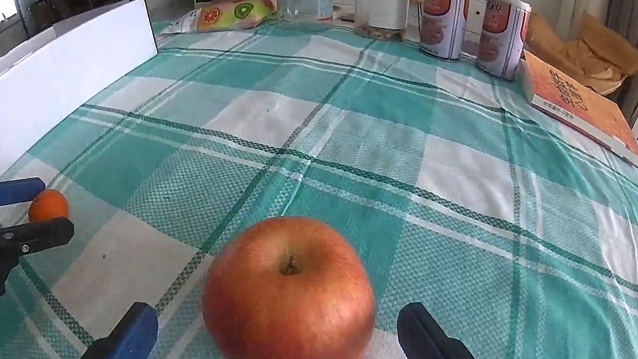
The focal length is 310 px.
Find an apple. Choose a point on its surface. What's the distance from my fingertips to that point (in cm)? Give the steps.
Where the fingertips would meet: pixel (278, 304), depth ≈ 12.9 cm
Apple: pixel (287, 300), depth ≈ 9.1 cm
Ahead = object depth − fingertip depth = 9.1 − 12.9 = -3.8 cm
Right of the fingertips ≈ 0.2 cm
Down from the fingertips ≈ -1.2 cm
Straight-line distance = √(ahead² + right² + down²) = √((-3.8)² + 0.2² + (-1.2)²) = 4.0 cm
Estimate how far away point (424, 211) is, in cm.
17.8
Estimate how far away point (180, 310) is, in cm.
14.8
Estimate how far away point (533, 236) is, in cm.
15.7
